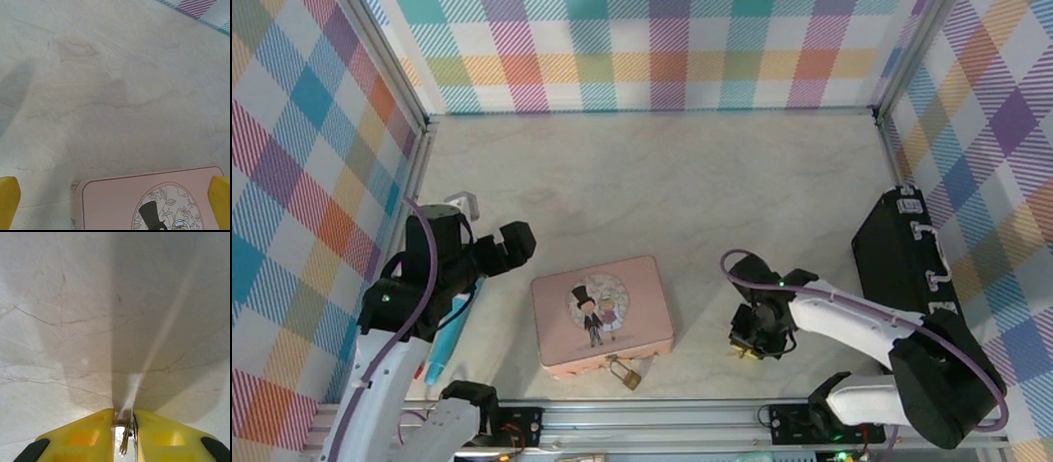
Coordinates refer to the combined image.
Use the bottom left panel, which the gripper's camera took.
[request] Give me the range from the camera to the key located at (124,435). I need it in cm. Round it. Spell it out.
[reply] ten centimetres
[request] From where this photo was taken, how far away is the spot at pixel (166,303) (cm)? Round it. Spell it out.
[reply] six centimetres
[request] Estimate how far from the lens the spot at pixel (70,301) is. I need it in cm. Round it. Spell it out.
[reply] seven centimetres
